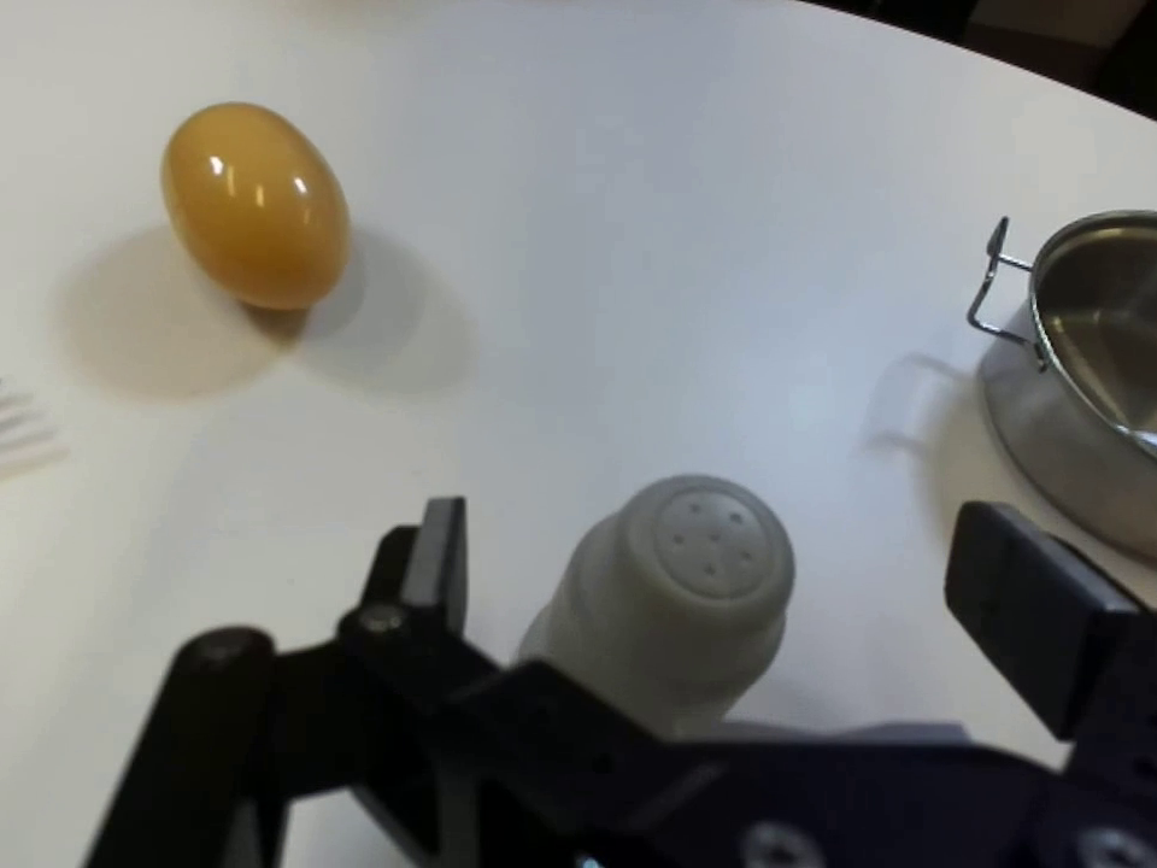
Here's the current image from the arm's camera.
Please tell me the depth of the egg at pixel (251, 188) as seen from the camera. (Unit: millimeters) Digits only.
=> 215
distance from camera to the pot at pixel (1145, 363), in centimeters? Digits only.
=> 26.3
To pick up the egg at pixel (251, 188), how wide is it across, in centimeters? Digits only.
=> 5.6
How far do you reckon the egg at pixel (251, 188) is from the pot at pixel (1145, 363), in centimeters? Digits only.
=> 25.8
